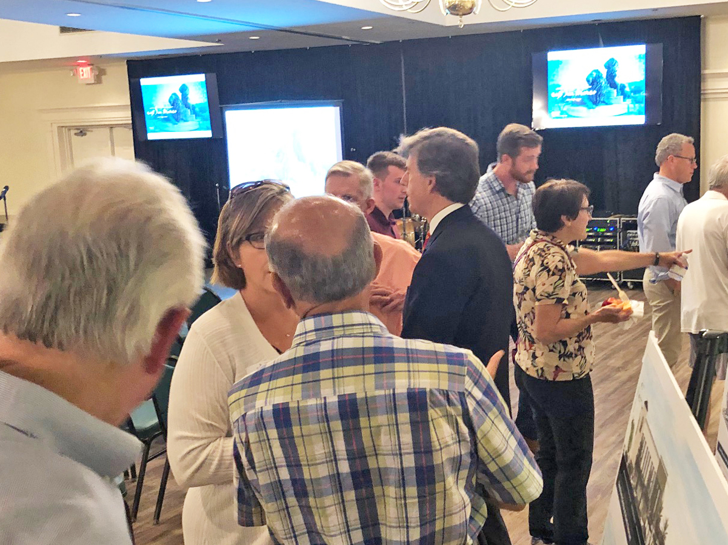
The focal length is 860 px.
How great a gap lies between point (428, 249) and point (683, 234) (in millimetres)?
2351

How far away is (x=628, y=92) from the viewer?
30.1 ft

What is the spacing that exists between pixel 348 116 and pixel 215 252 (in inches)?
367

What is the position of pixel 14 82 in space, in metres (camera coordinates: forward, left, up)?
(14.22, 5.42, 2.95)

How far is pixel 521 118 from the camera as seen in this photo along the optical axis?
9.94 metres

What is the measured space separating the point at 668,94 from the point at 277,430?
8.53 meters

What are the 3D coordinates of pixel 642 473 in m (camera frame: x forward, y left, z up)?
(1.30, -0.44, -0.32)

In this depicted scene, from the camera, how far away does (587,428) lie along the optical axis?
2968 mm

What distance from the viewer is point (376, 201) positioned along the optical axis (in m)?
4.05

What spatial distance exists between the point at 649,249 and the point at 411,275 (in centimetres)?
311

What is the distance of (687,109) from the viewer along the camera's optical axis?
8.95 metres

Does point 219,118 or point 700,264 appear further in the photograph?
point 219,118

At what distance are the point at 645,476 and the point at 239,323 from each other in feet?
2.94

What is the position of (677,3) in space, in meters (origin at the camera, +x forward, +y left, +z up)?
(7.91, -2.90, 2.48)

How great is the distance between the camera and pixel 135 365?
3.06ft

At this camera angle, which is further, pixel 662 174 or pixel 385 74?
pixel 385 74

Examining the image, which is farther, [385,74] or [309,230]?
[385,74]

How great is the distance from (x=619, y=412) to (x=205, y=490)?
3853 mm

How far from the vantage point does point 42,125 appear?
14034mm

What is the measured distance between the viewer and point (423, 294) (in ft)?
7.86

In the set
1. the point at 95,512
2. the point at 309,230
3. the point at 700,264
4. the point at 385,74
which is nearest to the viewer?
the point at 95,512

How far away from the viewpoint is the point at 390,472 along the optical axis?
1.49 meters

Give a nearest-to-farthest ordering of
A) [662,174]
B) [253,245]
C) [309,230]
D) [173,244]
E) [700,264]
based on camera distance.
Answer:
[173,244] < [309,230] < [253,245] < [700,264] < [662,174]
